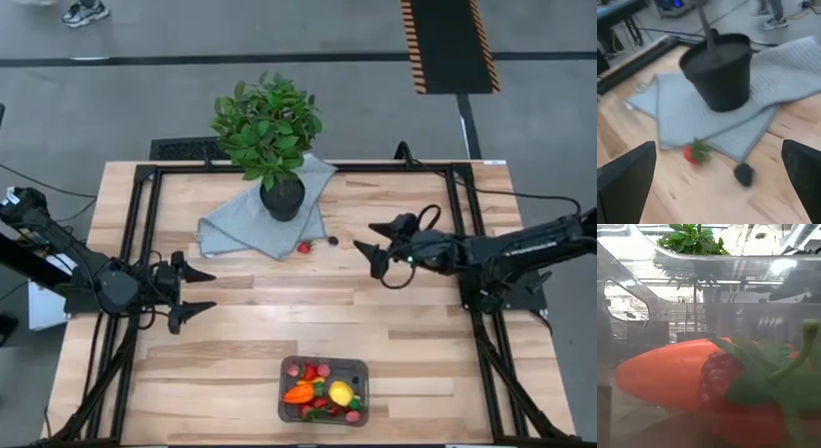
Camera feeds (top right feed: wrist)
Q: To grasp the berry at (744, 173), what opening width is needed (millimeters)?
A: Roughly 26 millimeters.
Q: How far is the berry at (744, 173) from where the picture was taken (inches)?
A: Roughly 9.4 inches.
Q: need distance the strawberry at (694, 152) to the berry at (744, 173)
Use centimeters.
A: Roughly 7.5 centimeters.
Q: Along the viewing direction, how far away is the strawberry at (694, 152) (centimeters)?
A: Roughly 28.0 centimeters.
